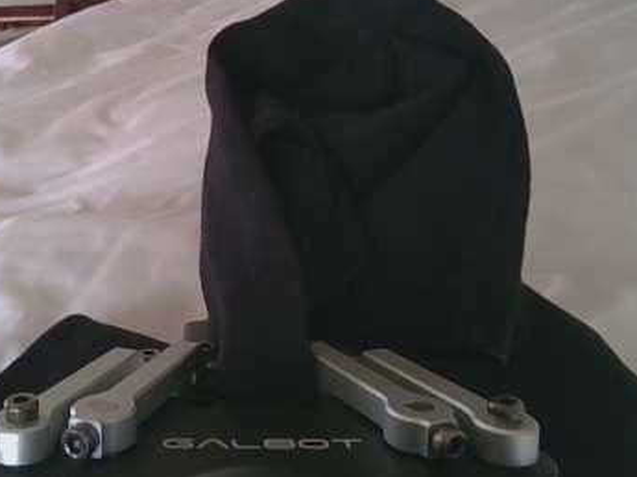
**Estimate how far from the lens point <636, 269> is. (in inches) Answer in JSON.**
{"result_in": 17.0}

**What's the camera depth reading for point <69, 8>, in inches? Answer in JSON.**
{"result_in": 68.1}

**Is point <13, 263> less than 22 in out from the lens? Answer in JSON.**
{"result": true}

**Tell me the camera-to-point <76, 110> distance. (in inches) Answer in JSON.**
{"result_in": 27.0}

